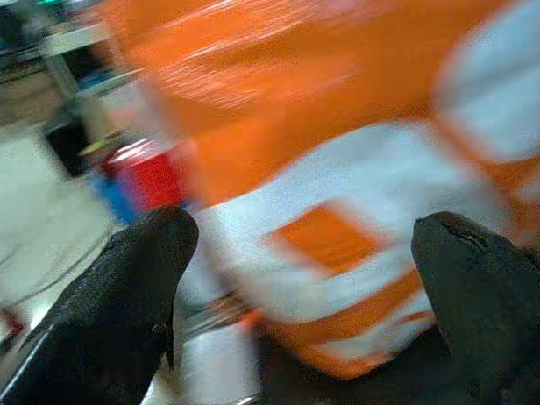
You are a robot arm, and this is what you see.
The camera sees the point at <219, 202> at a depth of 240 millimetres.
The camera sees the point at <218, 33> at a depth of 199 millimetres.
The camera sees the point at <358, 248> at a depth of 248 millimetres.
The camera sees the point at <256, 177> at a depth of 228 millimetres.
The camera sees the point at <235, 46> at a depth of 200 millimetres.
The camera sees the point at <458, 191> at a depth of 239 millimetres.
